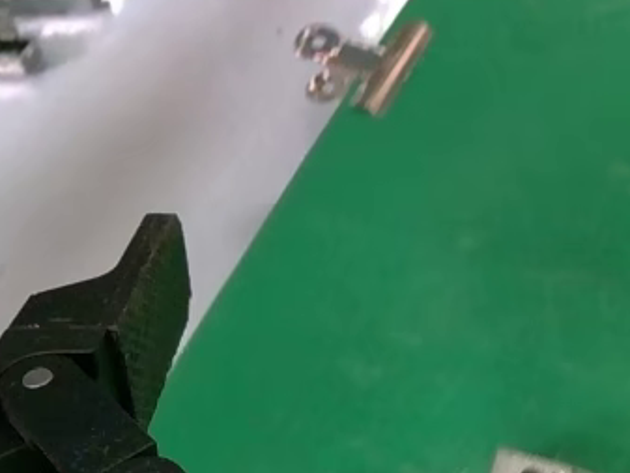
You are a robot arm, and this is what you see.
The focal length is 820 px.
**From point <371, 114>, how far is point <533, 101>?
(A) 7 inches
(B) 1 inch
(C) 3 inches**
(C) 3 inches

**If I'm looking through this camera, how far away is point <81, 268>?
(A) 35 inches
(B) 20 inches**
(B) 20 inches

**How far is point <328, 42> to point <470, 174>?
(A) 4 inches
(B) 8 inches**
(A) 4 inches

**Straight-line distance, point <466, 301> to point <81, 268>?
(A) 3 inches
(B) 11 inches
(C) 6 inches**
(B) 11 inches

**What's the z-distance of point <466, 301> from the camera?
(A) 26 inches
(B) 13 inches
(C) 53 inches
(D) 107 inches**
(B) 13 inches

